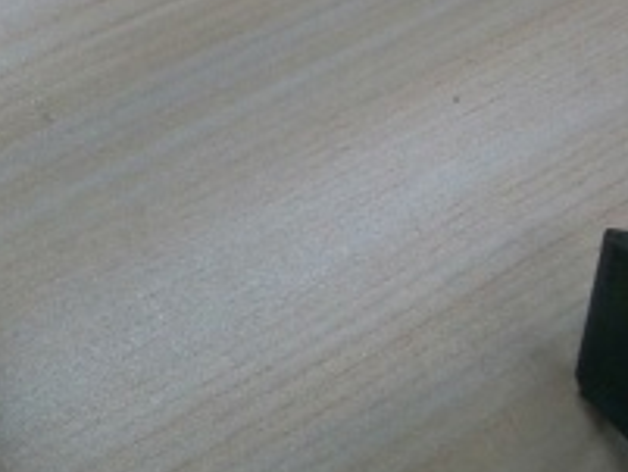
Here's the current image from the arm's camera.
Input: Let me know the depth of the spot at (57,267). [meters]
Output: 0.12
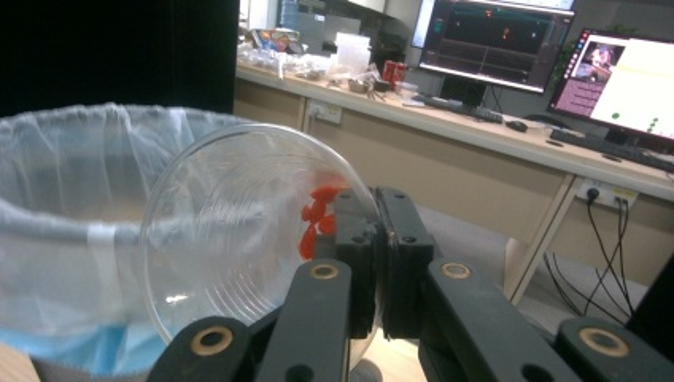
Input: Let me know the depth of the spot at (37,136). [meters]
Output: 0.27
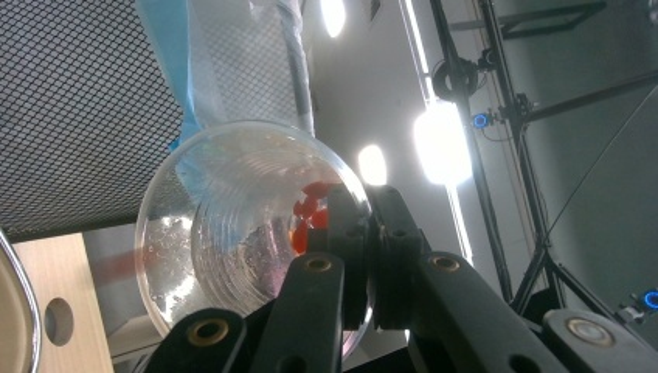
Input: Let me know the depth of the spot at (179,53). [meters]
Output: 0.16
